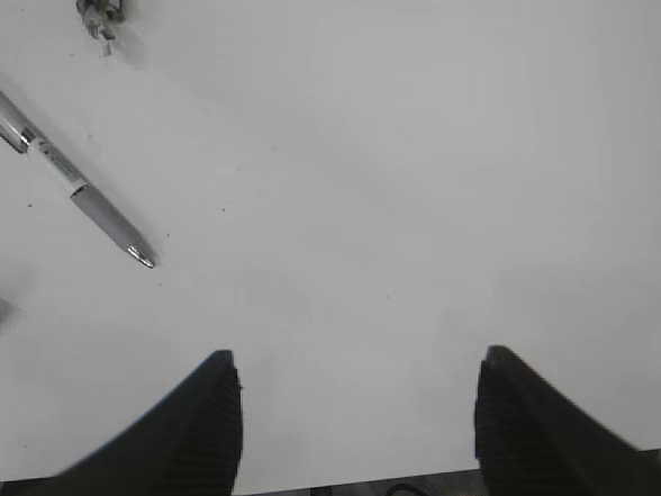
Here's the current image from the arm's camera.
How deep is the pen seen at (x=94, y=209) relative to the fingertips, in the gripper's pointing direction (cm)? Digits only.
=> 18.4
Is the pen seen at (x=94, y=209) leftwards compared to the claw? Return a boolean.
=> True
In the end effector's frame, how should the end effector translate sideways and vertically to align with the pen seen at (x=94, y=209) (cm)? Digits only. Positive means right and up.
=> [-13.7, -3.1]
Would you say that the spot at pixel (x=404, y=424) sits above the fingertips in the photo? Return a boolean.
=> False
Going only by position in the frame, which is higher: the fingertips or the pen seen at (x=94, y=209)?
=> The pen seen at (x=94, y=209)
